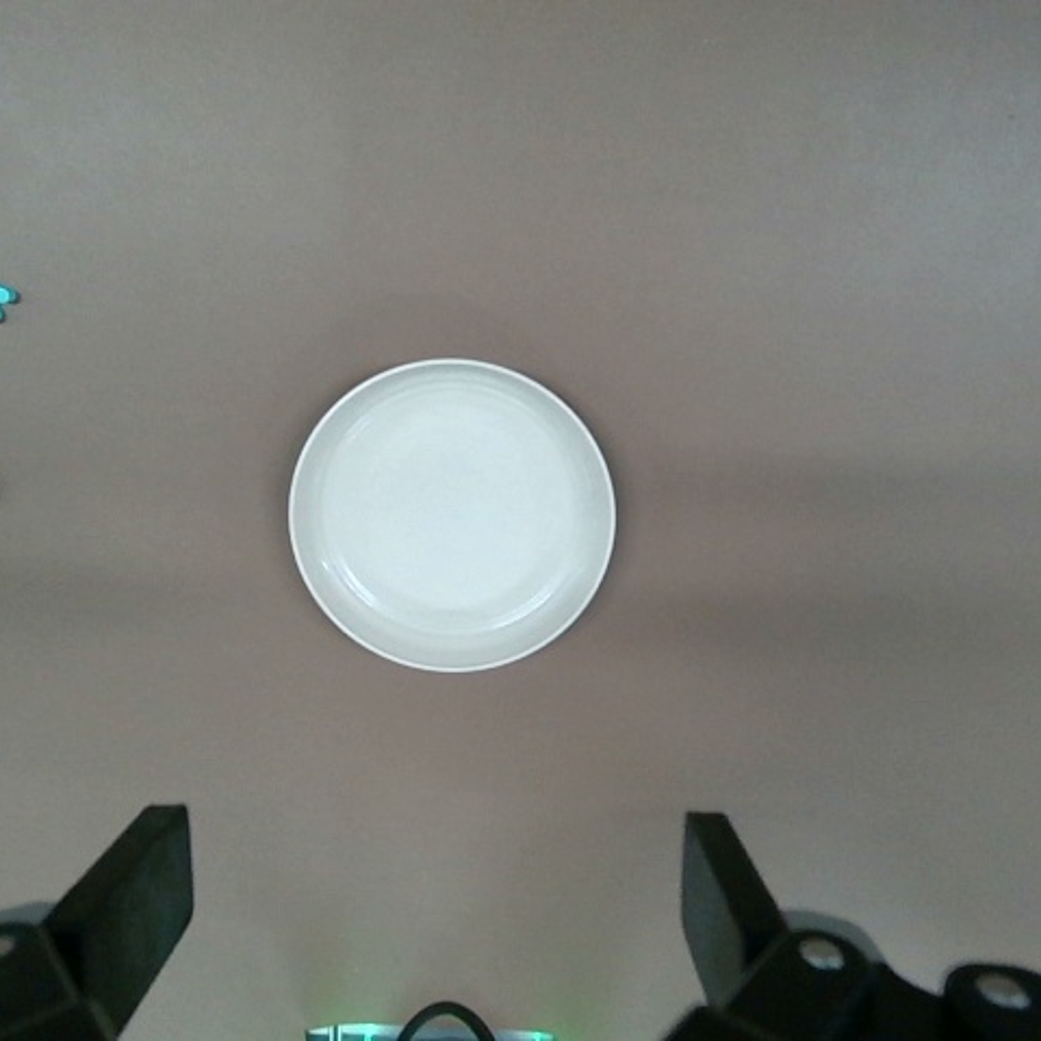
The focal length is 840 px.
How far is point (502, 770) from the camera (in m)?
0.588
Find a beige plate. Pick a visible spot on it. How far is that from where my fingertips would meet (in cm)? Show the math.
Where the fingertips would meet: at (444, 829), depth ≈ 16.4 cm
Beige plate: at (454, 515), depth ≈ 52.9 cm
Ahead = object depth - fingertip depth = 52.9 - 16.4 = 36.5 cm
Right of the fingertips ≈ -1.8 cm
Down from the fingertips ≈ -6.5 cm
Distance = √(ahead² + right² + down²) = √(36.5² + (-1.8)² + (-6.5)²) = 37.1 cm
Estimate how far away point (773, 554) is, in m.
0.543
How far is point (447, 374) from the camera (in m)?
0.494
